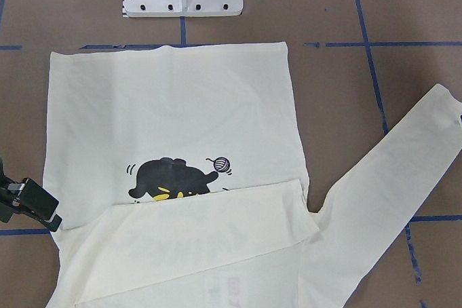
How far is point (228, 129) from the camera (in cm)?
91.5
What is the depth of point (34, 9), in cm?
101.3
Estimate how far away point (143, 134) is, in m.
0.90
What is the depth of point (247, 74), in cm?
96.8
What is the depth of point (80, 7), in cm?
102.2
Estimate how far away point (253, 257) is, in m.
0.81
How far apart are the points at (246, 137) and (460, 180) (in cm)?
41.5
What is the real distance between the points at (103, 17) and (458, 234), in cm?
83.3
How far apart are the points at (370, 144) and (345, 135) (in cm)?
5.1
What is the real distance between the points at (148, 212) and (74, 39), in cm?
42.9
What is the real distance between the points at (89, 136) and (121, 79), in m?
0.14
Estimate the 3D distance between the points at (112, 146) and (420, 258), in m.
0.59
